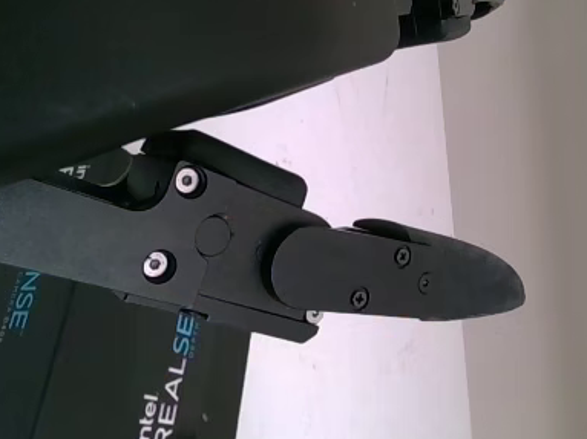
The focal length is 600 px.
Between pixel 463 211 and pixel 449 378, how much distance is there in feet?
0.532

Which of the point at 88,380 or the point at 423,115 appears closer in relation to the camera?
the point at 88,380

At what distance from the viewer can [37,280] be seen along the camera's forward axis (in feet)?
0.568

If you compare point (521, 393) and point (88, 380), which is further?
point (521, 393)

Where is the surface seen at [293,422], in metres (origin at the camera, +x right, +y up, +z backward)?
(0.001, -0.116, -0.351)

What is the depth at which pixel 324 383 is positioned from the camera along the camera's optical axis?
38.1 cm

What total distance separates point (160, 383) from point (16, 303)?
1.83 inches

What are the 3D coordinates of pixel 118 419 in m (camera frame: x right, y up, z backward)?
(-0.048, -0.055, -0.174)

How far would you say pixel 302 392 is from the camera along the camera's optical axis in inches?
14.17

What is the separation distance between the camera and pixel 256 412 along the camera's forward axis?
0.319 m

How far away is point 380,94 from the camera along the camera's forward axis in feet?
1.498

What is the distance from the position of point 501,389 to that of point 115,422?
501 mm

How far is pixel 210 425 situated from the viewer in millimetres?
203

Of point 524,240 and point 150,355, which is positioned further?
point 524,240

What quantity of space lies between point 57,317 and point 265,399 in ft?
0.601

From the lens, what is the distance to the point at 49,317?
0.543ft

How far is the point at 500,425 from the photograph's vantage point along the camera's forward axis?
0.598m

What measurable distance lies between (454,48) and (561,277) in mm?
237

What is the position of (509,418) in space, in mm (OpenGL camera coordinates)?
(215, -198, -589)

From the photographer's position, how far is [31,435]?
15.4 centimetres

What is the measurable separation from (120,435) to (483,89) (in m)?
0.473
